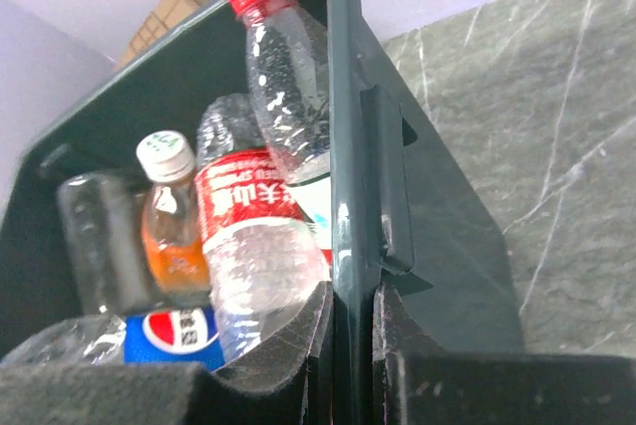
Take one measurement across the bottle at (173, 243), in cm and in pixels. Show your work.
Physical size ≈ 11.9 cm
Endpoints: (161, 132), (180, 306)
Size in pixels = √((180 - 161)² + (306 - 132)²) = 175 px
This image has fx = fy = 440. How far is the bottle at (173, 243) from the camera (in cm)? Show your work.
Depth = focal length × physical size / size in pixels = 440 × 11.9 / 175 = 29.9 cm
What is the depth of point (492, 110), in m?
0.53
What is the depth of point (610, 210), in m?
0.43
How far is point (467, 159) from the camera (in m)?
0.53
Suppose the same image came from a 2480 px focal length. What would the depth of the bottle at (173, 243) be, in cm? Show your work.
Depth = focal length × physical size / size in pixels = 2480 × 11.9 / 175 = 168.6 cm
